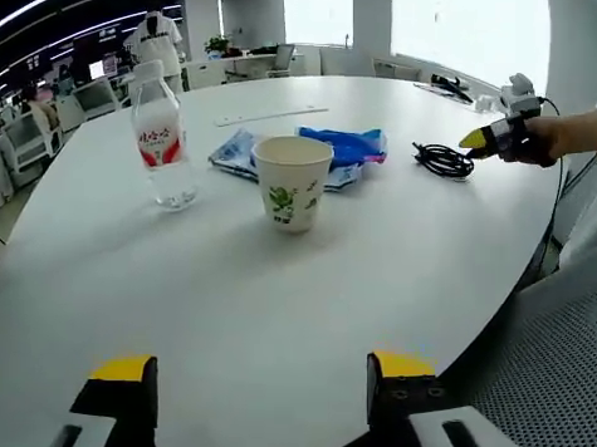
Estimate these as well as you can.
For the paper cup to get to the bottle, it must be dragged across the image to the left.
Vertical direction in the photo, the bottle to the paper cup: down.
